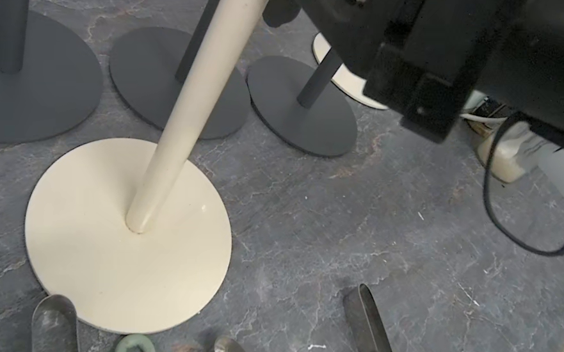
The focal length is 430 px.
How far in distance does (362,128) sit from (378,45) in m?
0.383

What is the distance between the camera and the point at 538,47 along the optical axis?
0.402 feet

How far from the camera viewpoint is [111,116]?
1.115 ft

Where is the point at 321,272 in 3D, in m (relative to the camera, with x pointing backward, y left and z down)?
(-0.363, -0.031, 0.071)

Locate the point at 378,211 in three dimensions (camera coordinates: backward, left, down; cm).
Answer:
(-44.1, -9.4, 3.1)

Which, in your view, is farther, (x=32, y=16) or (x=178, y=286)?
(x=32, y=16)

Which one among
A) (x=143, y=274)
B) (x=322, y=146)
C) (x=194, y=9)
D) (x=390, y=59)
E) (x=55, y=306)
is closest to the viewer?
(x=390, y=59)

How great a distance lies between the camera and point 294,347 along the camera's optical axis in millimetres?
313

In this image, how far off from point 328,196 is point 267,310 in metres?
0.134

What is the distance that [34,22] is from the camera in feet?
1.142

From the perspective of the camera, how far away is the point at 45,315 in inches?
9.57

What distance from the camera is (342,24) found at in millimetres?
142

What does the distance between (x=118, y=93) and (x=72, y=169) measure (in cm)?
8.8

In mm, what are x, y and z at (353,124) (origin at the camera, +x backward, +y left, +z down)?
(-500, -81, -58)

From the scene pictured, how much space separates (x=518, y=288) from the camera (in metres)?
0.483

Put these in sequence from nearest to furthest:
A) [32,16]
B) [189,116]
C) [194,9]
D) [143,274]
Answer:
[189,116], [143,274], [32,16], [194,9]

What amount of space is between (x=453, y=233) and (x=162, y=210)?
1.053 feet

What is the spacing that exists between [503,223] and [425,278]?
0.188 m

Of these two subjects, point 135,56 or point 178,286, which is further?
point 135,56

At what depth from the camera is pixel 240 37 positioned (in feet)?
0.610

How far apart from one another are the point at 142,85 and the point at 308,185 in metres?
0.176

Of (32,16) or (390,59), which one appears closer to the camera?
(390,59)

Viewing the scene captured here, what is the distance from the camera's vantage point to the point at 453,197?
1.717ft
